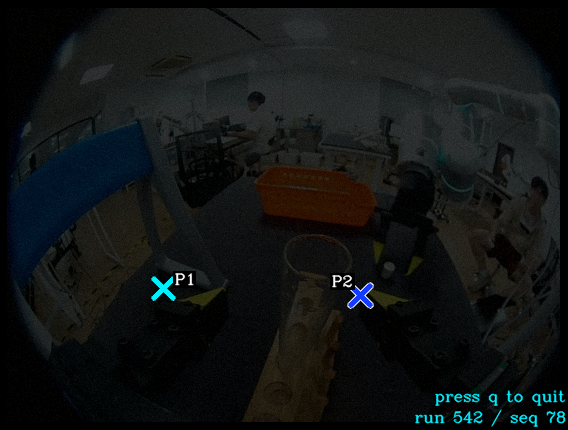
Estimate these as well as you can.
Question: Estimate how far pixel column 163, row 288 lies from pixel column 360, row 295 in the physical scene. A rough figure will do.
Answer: The real-world distance between pixel column 360, row 295 and pixel column 163, row 288 is approximately 0.34 metres.

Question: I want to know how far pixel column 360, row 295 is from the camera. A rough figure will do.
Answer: Seen from the camera, pixel column 360, row 295 lies at a depth of 0.27 metres.

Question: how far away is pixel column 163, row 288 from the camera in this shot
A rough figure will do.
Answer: The image puts pixel column 163, row 288 at a depth of 0.26 metres.

